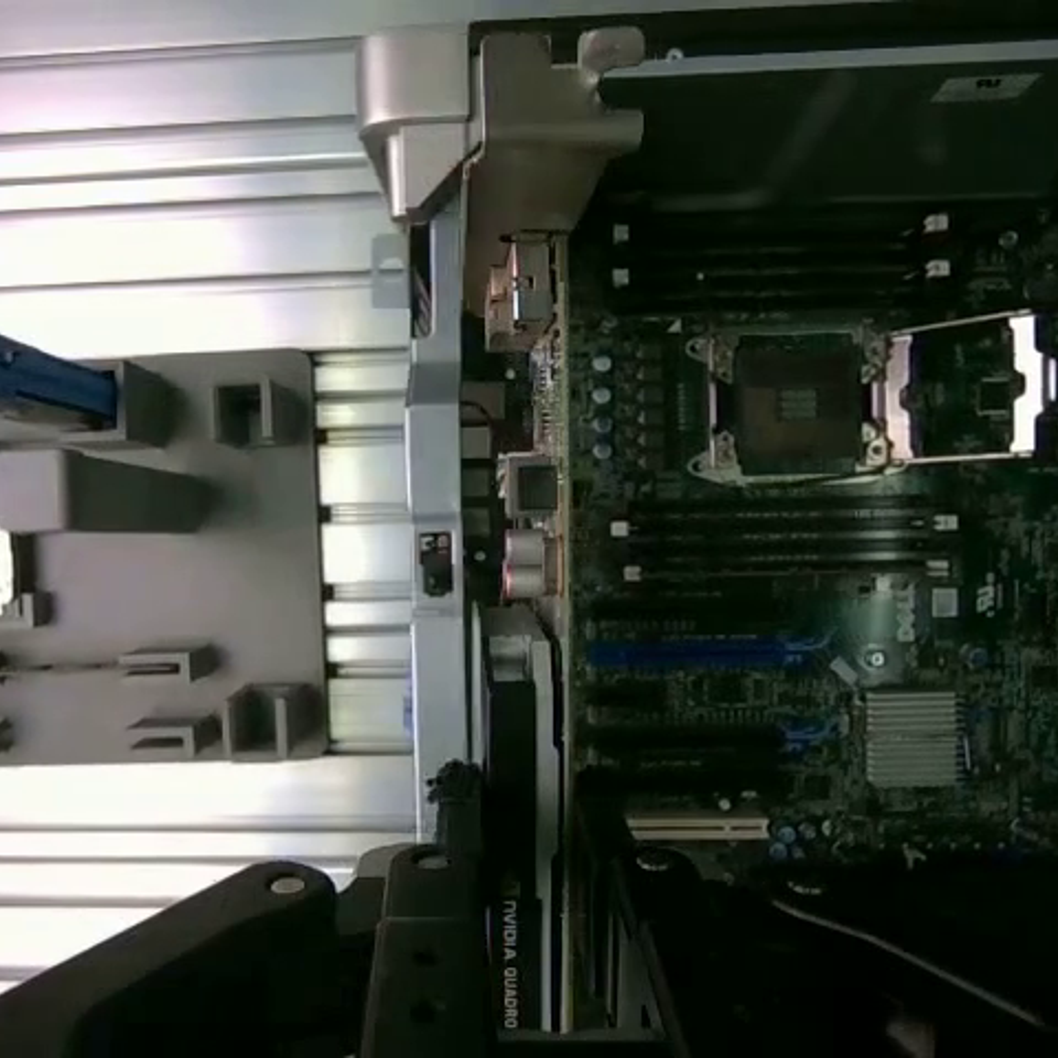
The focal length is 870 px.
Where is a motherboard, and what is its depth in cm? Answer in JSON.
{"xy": [836, 505], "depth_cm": 40.9}
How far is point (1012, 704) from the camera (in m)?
0.41
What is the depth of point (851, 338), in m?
0.41
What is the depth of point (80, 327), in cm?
45.4
